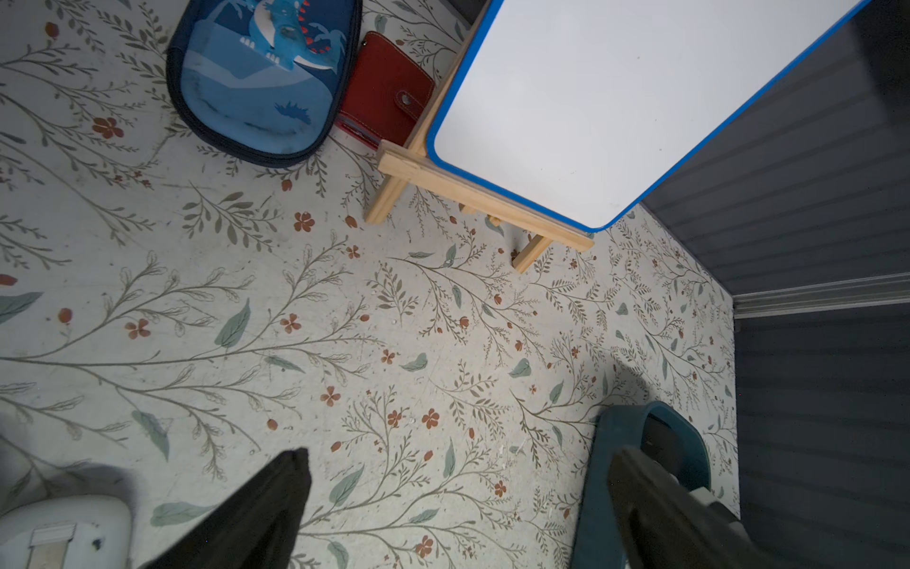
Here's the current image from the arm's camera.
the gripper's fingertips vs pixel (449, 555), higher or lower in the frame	higher
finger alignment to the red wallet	63 millimeters to the left, then 107 millimeters up
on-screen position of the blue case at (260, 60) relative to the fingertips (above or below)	above
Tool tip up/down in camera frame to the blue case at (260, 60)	up
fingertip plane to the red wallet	299 millimeters
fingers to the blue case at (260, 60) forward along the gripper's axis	221 millimeters
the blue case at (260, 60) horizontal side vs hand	left
